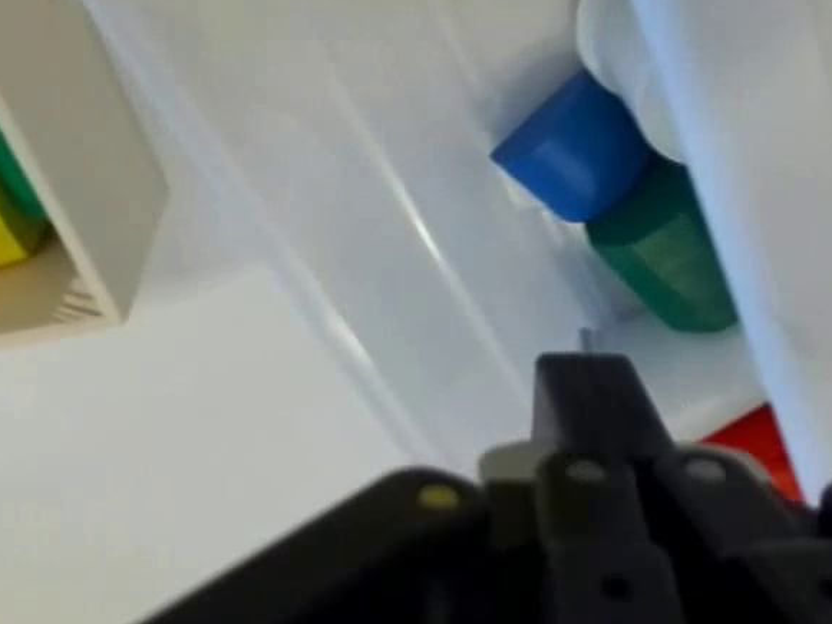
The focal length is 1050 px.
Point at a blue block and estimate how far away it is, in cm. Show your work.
Pixel: (575, 155)
Opposite edges: (535, 196), (624, 107)
Size in pixels = √((624 − 535)² + (196 − 107)²) = 126 px
Actual size ≈ 3.3 cm
Depth = focal length × actual size / size in pixels = 1050 × 3.3 / 126 = 27.5 cm
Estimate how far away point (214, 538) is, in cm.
41.4
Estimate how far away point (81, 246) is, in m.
0.25
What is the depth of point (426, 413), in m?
0.36
